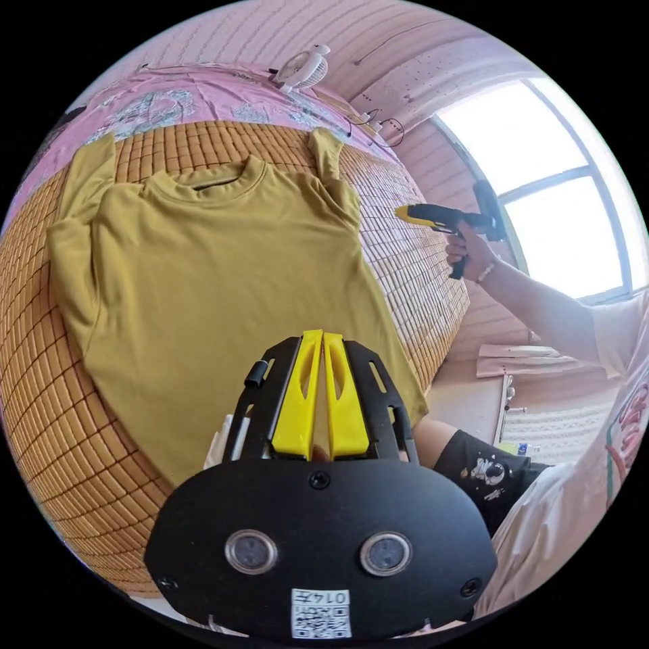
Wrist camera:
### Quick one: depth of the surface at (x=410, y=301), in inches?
Its depth is about 18.8 in.

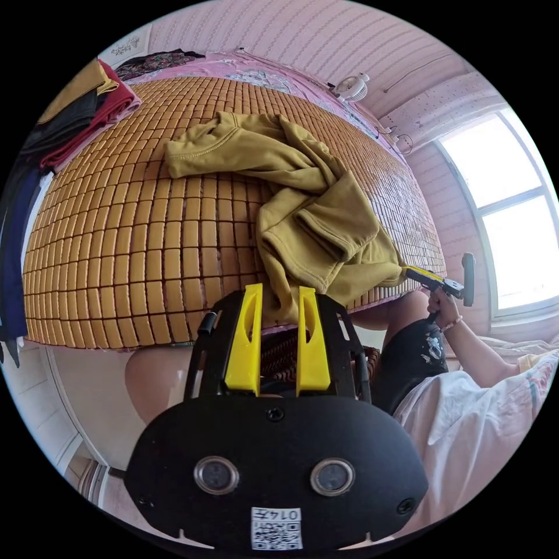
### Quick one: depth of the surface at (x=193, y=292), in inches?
Its depth is about 8.6 in.

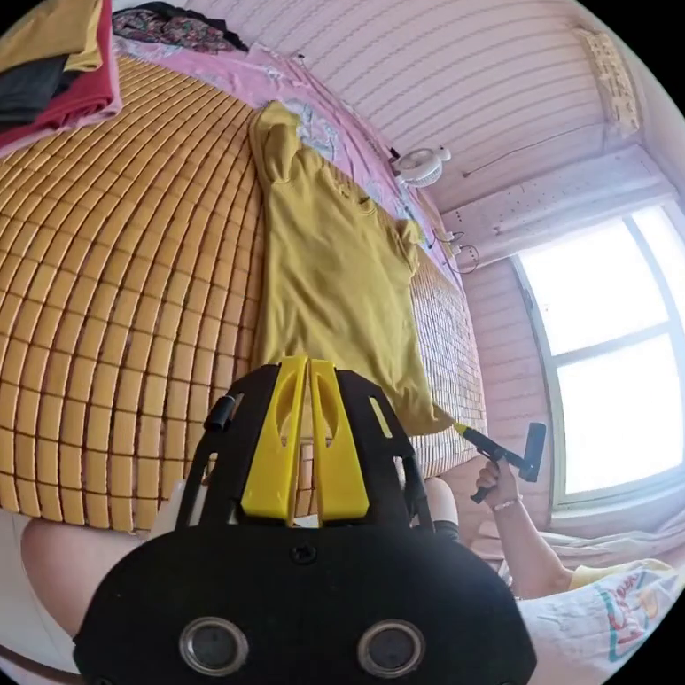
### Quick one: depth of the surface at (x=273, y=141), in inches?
Its depth is about 18.8 in.

